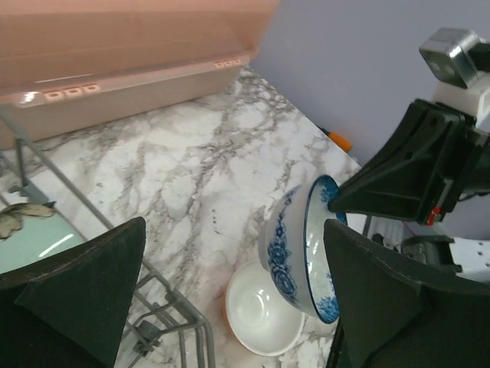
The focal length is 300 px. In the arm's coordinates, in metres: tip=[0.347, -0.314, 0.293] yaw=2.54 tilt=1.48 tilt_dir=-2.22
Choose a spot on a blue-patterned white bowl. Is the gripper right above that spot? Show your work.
Blue-patterned white bowl: at (292, 249)
Where the gripper would land: (168, 286)
Gap right in the image ~ 0.060 m
Gap up in the image ~ 0.012 m
Image right, in the arm's axes = (cos(yaw), sin(yaw)) = (cos(2.54), sin(2.54)) = (-0.824, 0.566)
Image up, in the arm's axes = (-sin(yaw), cos(yaw)) = (-0.566, -0.824)
Move = gap right * image right + gap up * image up = 0.060 * (-0.824, 0.566) + 0.012 * (-0.566, -0.824) = (-0.056, 0.024) m
New position = tip + move = (0.347, -0.314) + (-0.056, 0.024) = (0.291, -0.290) m
Length of the move = sqrt((-0.056)**2 + 0.024**2) = 0.061 m
Lined up (within 0.02 m)? 0.061 >= 0.02, so no
